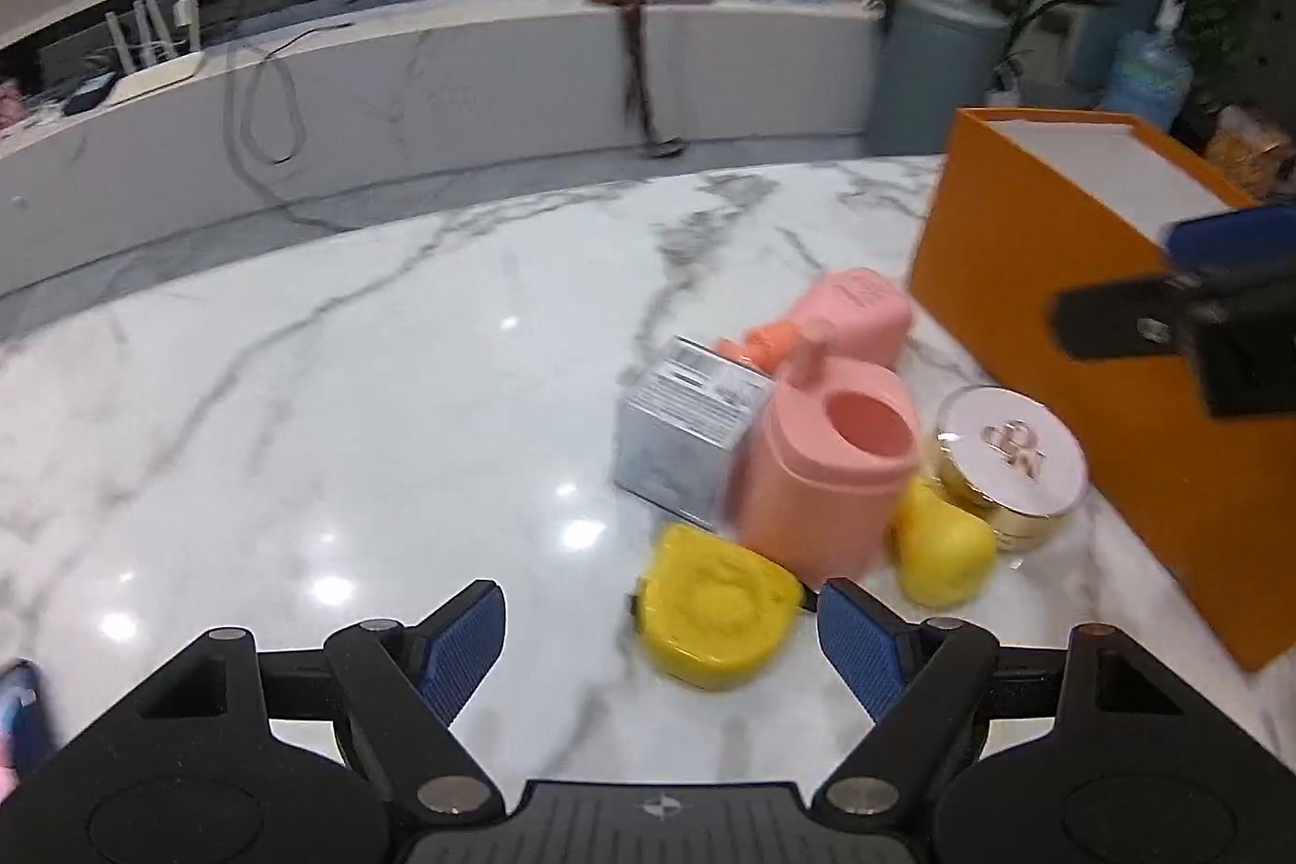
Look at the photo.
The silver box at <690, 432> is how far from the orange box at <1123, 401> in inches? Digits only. 7.8
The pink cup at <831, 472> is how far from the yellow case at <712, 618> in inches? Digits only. 2.5
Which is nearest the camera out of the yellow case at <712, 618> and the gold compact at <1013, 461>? yellow case
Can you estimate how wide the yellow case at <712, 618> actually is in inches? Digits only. 2.1
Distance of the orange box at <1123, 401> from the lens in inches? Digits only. 10.3
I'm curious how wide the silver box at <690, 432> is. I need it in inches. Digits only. 1.8
